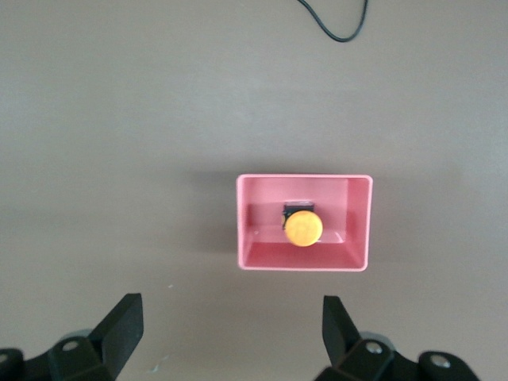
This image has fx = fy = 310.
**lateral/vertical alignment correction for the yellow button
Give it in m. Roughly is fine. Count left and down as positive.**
-0.06, -0.01

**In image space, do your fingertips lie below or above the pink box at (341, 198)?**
below

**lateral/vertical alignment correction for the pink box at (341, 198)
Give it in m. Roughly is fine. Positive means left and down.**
-0.12, -0.02

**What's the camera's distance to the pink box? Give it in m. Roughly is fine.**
0.40

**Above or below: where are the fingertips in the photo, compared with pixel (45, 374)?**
above

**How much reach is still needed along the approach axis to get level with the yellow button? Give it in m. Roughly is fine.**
0.16

